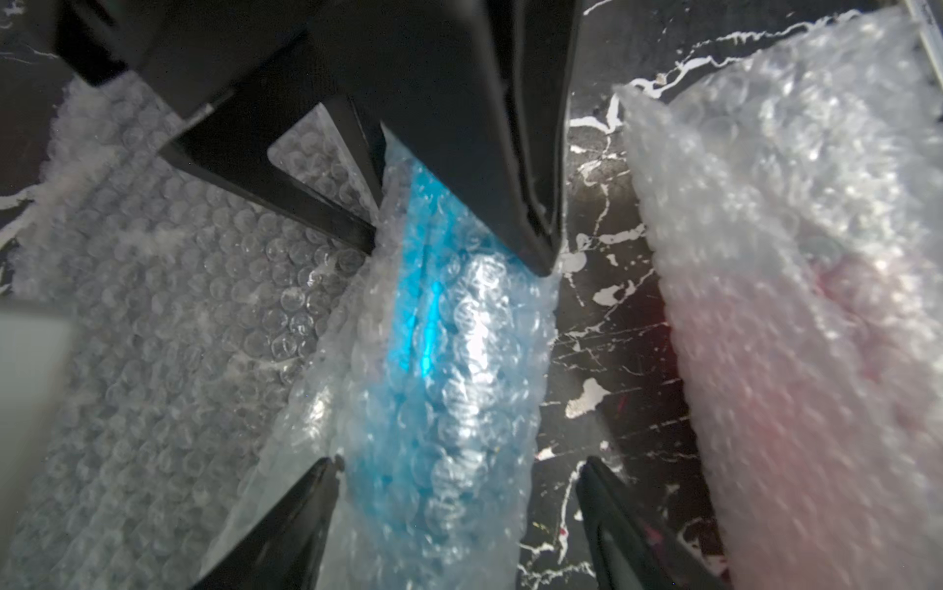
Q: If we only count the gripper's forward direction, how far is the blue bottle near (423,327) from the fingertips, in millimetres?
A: about 17 mm
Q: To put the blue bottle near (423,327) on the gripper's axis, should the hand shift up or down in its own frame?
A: up
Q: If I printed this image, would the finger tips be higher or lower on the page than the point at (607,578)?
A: higher
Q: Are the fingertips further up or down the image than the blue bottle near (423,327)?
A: down
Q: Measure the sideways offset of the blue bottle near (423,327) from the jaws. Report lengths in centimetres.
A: left: 1.1 cm
